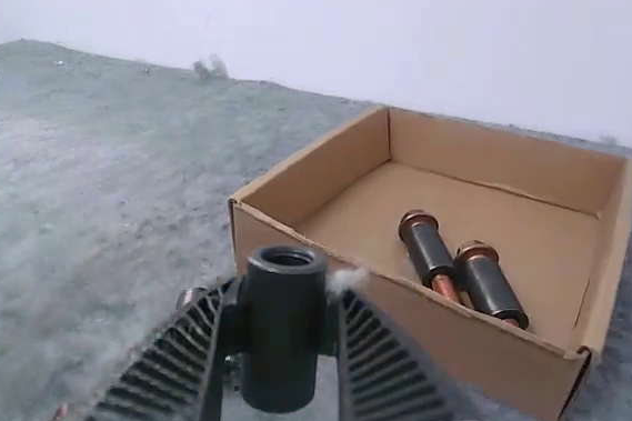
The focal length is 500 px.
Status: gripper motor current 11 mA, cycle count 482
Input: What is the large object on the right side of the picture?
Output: It is a shallow, open cardboard box.
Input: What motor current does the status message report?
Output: 11 mA
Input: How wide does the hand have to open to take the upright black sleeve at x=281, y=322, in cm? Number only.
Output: 1.8
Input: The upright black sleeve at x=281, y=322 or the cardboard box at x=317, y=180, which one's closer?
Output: upright black sleeve
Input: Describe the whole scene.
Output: A gripper with ridged black fingers holds a dark, hollow cylinder upright in the foreground. To the right is an open cardboard box containing two copper-coloured bolts with dark sleeves on them. Everything is on a mottled grey surface with a pale wall behind.
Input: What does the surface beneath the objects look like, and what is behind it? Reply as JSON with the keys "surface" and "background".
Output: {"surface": "mottled grey", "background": "plain pale wall"}
